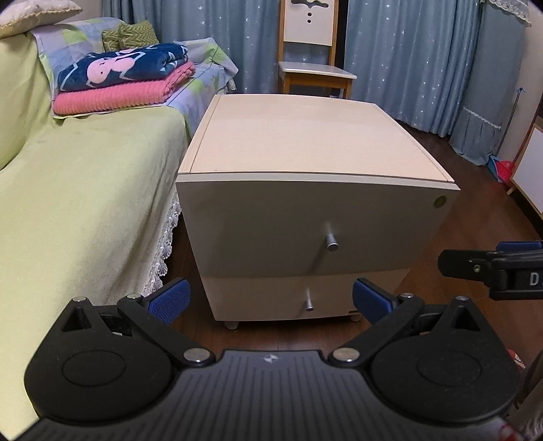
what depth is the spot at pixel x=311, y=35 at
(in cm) 137 centimeters.
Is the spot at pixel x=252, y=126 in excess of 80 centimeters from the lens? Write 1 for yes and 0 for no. 0
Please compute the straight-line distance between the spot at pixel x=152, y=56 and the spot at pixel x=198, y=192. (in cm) 77 centimeters.
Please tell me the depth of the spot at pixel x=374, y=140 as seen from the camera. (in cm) 38 centimeters.
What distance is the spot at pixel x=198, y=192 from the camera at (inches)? 12 inches.
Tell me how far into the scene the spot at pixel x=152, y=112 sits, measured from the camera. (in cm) 61 centimeters.
